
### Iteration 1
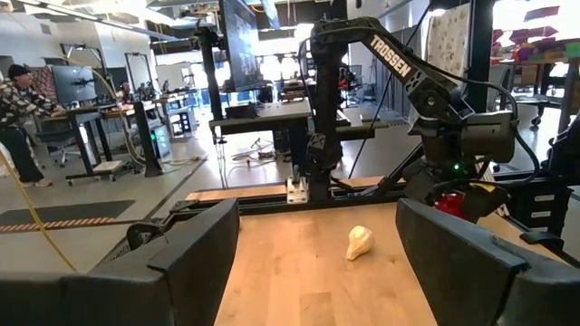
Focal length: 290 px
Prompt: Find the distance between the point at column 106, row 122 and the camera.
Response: 4.5 metres


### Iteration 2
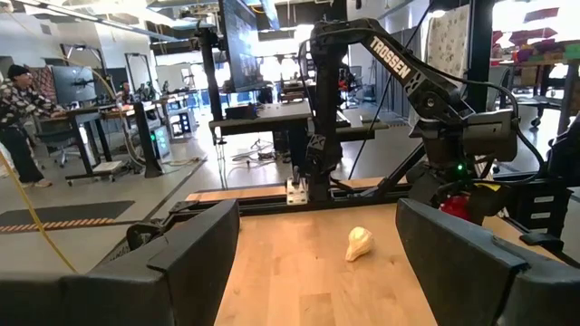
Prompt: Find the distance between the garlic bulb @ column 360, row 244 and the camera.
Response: 0.5 metres

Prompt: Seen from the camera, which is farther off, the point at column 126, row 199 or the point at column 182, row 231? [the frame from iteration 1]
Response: The point at column 126, row 199


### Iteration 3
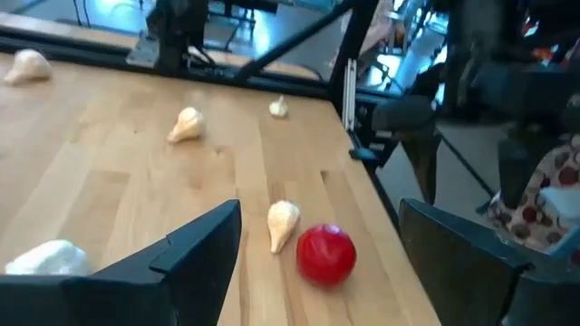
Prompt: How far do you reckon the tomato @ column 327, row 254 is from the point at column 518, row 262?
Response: 0.3 metres

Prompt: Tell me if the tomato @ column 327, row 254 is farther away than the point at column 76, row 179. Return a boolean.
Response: False

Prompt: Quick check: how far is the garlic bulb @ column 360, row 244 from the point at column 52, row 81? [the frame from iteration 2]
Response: 4.3 metres

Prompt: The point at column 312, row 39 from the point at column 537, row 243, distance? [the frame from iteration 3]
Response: 1.8 metres


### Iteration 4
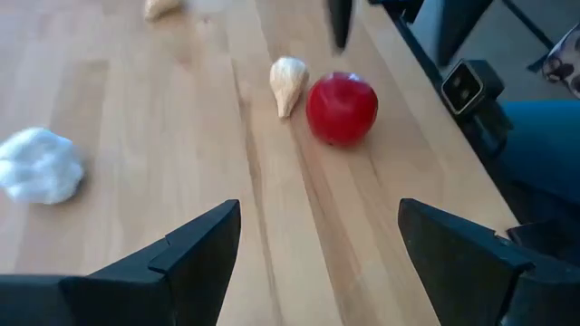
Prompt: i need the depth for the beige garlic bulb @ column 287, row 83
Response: 0.3 metres


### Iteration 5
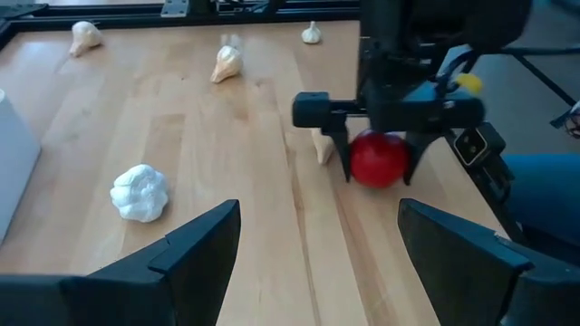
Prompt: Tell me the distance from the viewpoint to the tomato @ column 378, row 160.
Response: 0.3 metres

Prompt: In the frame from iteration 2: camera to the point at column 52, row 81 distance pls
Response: 3.4 metres

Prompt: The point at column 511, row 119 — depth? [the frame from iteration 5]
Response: 1.7 metres

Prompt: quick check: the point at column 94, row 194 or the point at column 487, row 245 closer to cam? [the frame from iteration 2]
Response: The point at column 487, row 245

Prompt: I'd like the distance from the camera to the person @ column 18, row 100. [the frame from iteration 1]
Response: 3.3 metres

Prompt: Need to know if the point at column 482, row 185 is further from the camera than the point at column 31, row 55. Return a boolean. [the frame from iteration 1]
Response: False

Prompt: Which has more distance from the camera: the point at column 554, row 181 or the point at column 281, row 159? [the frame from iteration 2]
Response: The point at column 281, row 159

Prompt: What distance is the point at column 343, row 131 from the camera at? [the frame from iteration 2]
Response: 1.3 metres

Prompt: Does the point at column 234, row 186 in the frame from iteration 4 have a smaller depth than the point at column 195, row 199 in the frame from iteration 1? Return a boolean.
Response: True

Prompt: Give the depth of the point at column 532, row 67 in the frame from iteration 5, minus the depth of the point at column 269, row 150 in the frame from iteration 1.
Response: -2.4 metres

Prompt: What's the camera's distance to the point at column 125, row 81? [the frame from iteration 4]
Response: 0.3 metres

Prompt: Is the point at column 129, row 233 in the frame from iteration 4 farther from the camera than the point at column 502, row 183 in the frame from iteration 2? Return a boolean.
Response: False

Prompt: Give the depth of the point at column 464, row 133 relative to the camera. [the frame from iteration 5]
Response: 0.4 metres

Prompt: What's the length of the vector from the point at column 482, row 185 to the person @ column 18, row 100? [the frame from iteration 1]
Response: 4.5 metres

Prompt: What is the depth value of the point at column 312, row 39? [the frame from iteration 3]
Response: 0.6 metres

